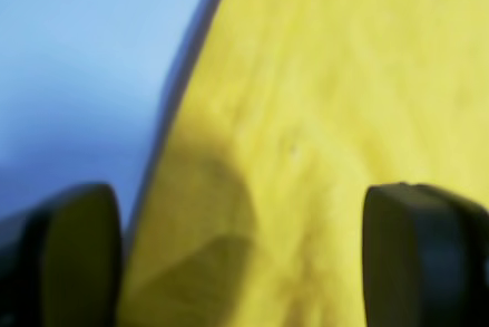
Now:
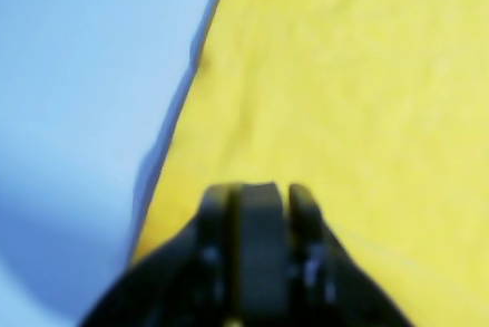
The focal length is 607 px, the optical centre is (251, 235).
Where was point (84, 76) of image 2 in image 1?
out of view
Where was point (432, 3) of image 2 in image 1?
out of view
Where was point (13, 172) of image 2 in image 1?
out of view
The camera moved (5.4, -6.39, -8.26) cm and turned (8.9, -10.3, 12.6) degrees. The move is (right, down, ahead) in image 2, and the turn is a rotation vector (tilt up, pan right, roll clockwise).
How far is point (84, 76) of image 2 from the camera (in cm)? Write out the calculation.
Same point in image 1: out of view, so can't triangulate
Depth by eye ≈ 24.9 cm
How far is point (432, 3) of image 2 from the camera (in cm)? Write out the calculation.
Same point in image 1: out of view, so can't triangulate
Depth by eye ≈ 30.8 cm
